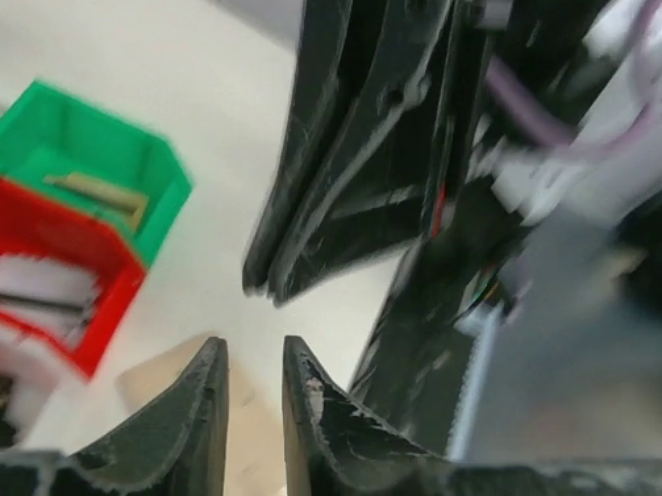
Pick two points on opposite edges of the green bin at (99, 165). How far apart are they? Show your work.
Actual size ≈ 18.2 cm
Edge pixels: (5, 112), (175, 215)
Size in the image = √((175 - 5)² + (215 - 112)²) = 199 px
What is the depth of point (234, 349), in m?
0.56
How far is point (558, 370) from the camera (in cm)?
67.6
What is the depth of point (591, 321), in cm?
73.4
